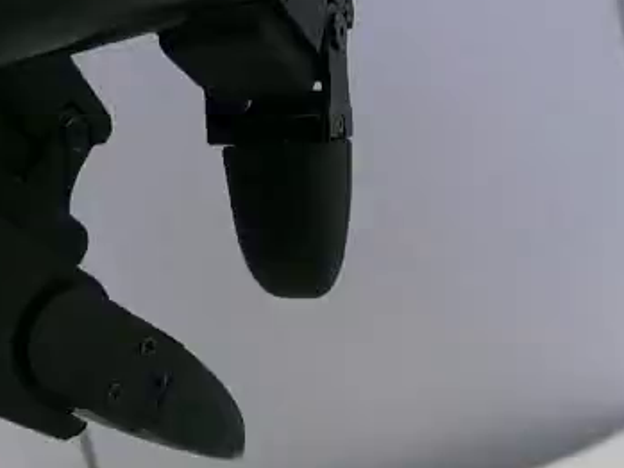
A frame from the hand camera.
Q: Pixel [344, 270] — depth?
A: around 47.4 centimeters
Q: camera to pixel [565, 295] distance pls
A: around 49.6 centimeters
Q: From where this photo was taken, how far away is pixel [571, 161]?
A: around 48.6 centimeters
Q: Please report the distance between the lens and pixel [598, 202].
A: around 49.2 centimeters
Q: Check whether the distance from the camera to pixel [517, 204] is below 100 centimeters.
A: yes
